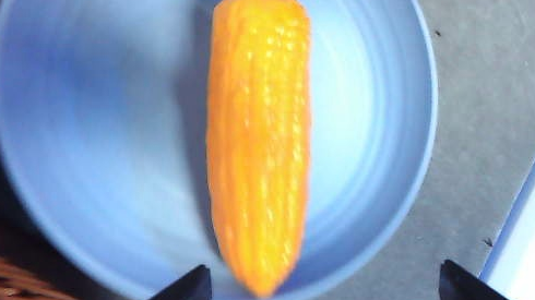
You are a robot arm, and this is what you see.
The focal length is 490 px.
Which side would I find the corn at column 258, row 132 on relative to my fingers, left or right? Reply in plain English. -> The corn at column 258, row 132? left.
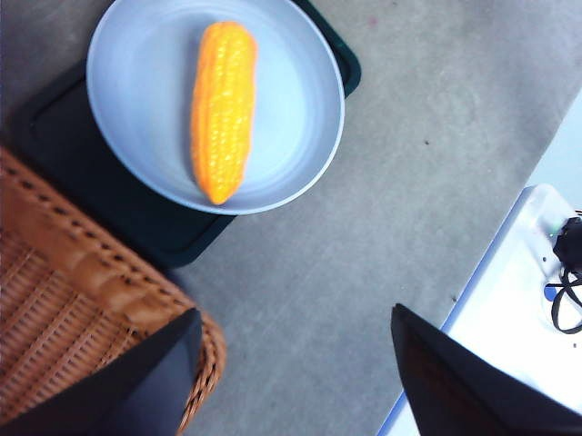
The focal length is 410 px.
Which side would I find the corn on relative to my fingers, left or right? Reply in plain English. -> The corn? left.
